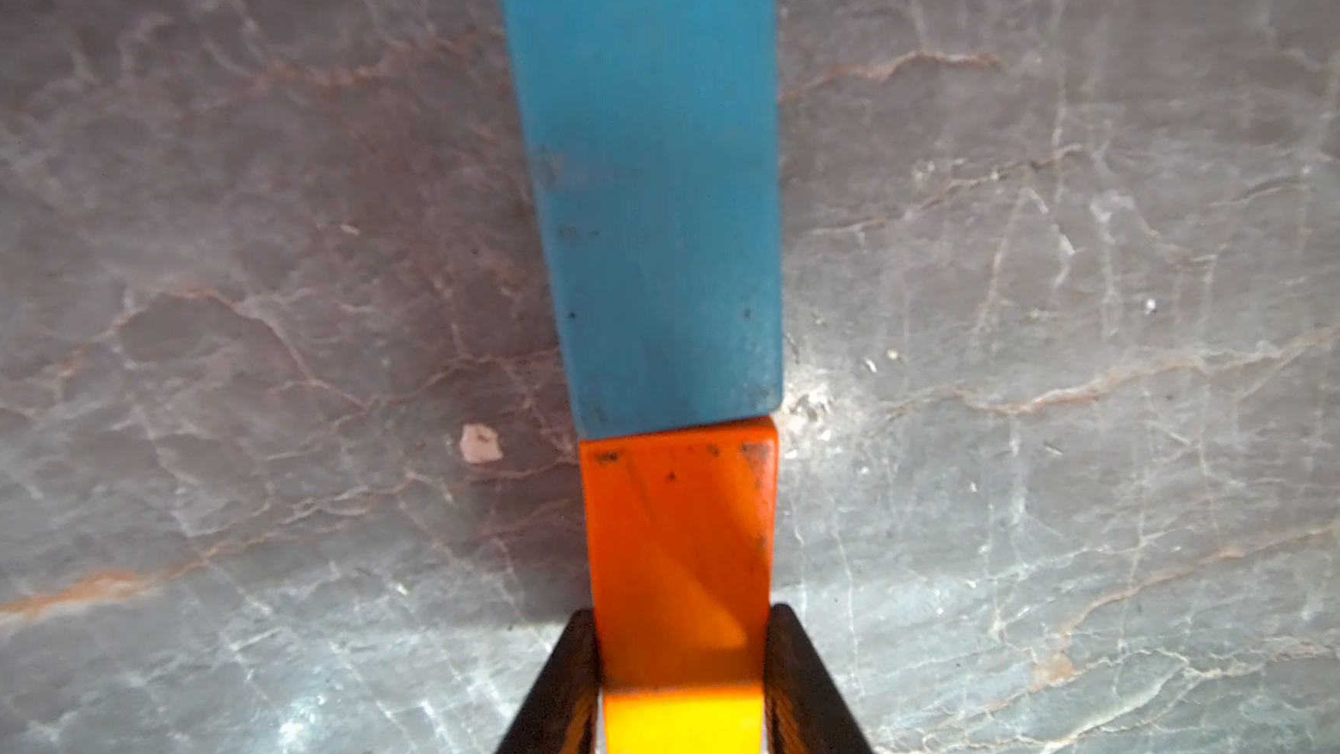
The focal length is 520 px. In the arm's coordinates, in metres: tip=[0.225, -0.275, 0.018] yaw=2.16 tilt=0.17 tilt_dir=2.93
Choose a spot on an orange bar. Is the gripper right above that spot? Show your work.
Orange bar: pixel (680, 491)
Going straight down, the gripper lands at: (683, 631)
Gap right in the picture ≈ -0.001 m
Gap up in the picture ≈ 0.034 m
Picture right, in the arm's axes = (cos(yaw), sin(yaw)) = (cos(2.16), sin(2.16)) = (-0.556, 0.831)
Picture up, in the arm's axes = (-sin(yaw), cos(yaw)) = (-0.831, -0.556)
Move = gap right × picture right + gap up × picture up = -0.001 × (-0.556, 0.831) + 0.034 × (-0.831, -0.556) = (-0.028, -0.020) m
Target = tip + move = (0.225, -0.275) + (-0.028, -0.020) = (0.197, -0.295) m
Distance to move = √((-0.028)² + (-0.020)²) = 0.034 m
Lined up (within 0.02 m)? 0.034 ≥ 0.02, so no
